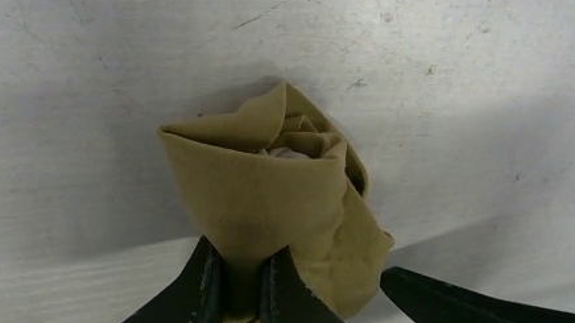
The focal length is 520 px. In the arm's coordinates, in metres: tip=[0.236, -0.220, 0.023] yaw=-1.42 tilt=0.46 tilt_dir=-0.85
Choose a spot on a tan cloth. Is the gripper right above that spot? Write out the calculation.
Tan cloth: pixel (257, 201)
Going straight down, the gripper lands at: (234, 217)
Gap right in the picture ≈ -0.002 m
Gap up in the picture ≈ 0.028 m
Picture right, in the arm's axes = (cos(yaw), sin(yaw)) = (cos(-1.42), sin(-1.42)) = (0.150, -0.989)
Picture up, in the arm's axes = (-sin(yaw), cos(yaw)) = (0.989, 0.150)
Move = gap right · picture right + gap up · picture up = -0.002 · (0.150, -0.989) + 0.028 · (0.989, 0.150) = (0.027, 0.006) m
Goal = tip + move = (0.236, -0.220) + (0.027, 0.006) = (0.263, -0.214) m
Length of the move = √(0.027² + 0.006²) = 0.028 m
Lined up (within 0.02 m)? 0.028 ≥ 0.02, so no
